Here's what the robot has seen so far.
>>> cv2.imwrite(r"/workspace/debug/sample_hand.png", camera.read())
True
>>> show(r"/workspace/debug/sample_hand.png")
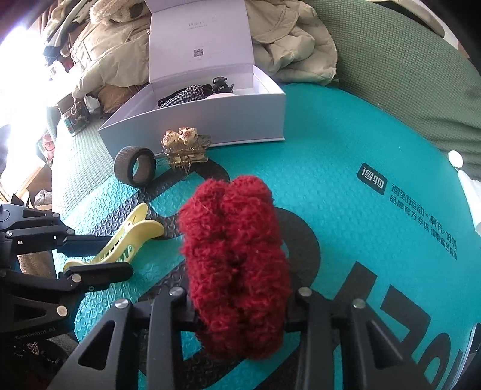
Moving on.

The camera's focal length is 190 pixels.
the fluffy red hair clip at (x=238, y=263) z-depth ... 7.1 centimetres
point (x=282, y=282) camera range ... 7.0 centimetres
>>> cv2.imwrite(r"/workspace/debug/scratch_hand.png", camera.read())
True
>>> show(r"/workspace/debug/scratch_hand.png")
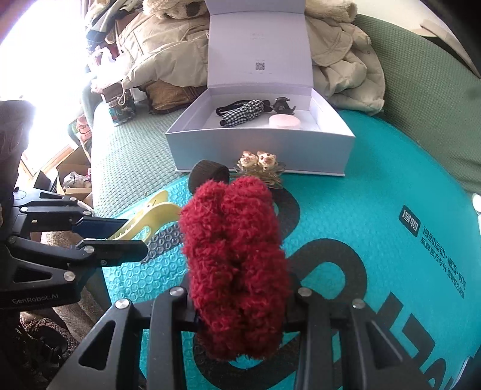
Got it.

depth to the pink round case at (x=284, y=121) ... 26.4 centimetres
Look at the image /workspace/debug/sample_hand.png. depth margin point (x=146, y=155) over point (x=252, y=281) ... 9.5 centimetres
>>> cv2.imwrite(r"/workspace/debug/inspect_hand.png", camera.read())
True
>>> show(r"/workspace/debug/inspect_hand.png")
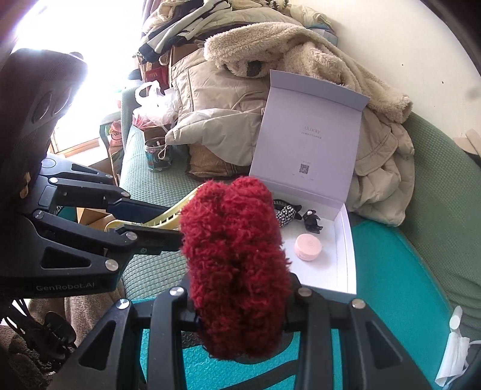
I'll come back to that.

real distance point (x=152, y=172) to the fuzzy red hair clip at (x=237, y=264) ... 49.4 centimetres
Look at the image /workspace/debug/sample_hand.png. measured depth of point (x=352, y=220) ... 14.2 centimetres
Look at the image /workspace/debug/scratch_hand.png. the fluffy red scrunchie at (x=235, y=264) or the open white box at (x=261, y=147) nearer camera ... the fluffy red scrunchie
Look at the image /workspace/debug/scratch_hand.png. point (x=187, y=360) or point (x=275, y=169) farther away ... point (x=275, y=169)
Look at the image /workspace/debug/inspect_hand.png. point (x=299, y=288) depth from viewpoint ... 8.0 centimetres
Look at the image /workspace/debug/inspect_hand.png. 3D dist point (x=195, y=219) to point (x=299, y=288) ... 5.9 centimetres
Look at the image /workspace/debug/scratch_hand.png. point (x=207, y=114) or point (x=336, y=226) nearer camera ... point (x=336, y=226)
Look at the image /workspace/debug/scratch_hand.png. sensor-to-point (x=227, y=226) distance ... 7.9 centimetres
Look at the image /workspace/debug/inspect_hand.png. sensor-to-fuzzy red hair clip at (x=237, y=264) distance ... 7.1 centimetres
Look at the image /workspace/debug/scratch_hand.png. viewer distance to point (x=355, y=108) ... 34.3 centimetres
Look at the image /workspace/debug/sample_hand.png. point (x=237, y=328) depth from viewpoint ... 6.2 centimetres
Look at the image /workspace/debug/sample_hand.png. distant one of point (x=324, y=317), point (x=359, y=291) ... point (x=359, y=291)
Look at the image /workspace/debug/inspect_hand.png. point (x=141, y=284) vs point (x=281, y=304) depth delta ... 18.4 centimetres
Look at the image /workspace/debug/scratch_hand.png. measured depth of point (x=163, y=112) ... 38.9 centimetres
